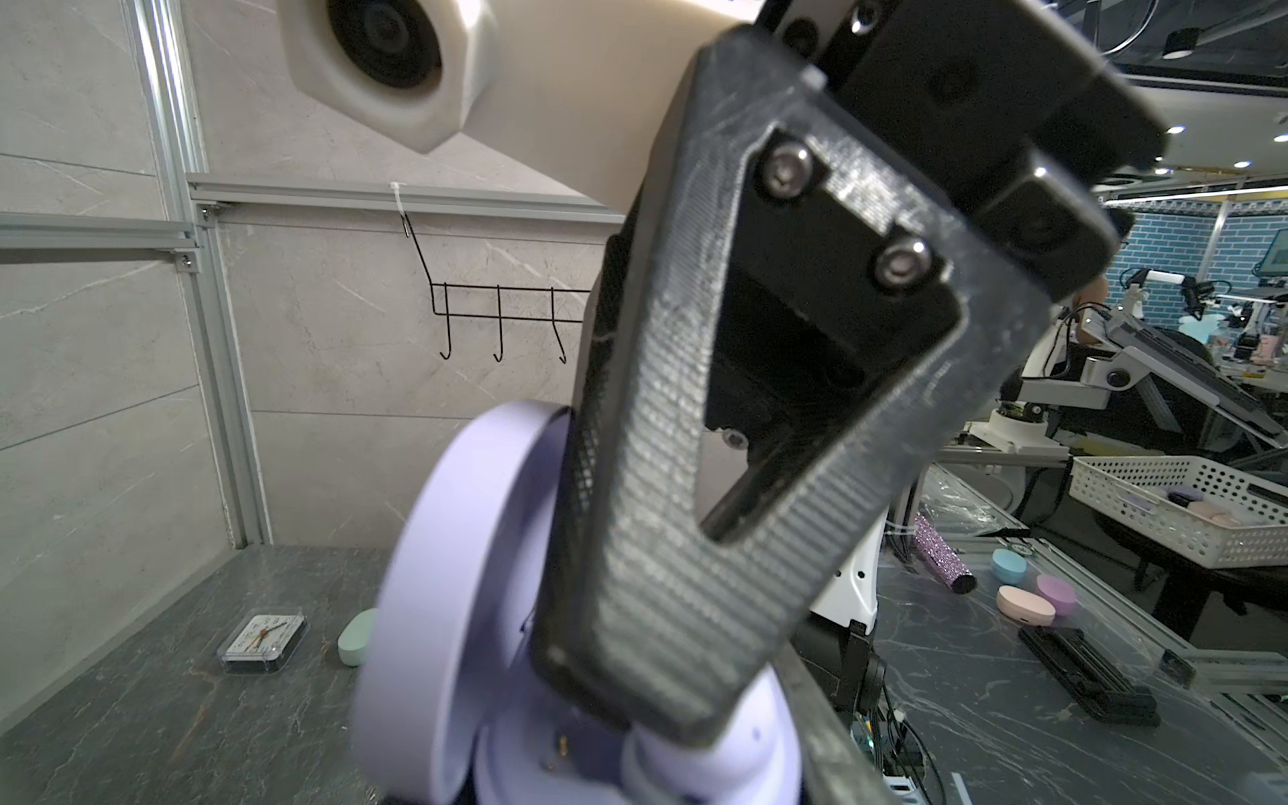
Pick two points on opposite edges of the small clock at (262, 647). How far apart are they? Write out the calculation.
True span ≈ 6.4 cm
Edges: (262, 612), (262, 672)
Span in the image = 672 - 612 = 60 px
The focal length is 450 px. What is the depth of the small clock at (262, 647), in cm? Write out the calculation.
Depth = focal length × true span / span in the image = 450 × 6.4 / 60 = 48.0 cm
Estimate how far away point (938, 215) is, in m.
0.066
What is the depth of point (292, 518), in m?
0.726
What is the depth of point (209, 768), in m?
0.393
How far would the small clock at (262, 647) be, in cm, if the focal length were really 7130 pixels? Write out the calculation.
Depth = focal length × true span / span in the image = 7130 × 6.4 / 60 = 760.5 cm
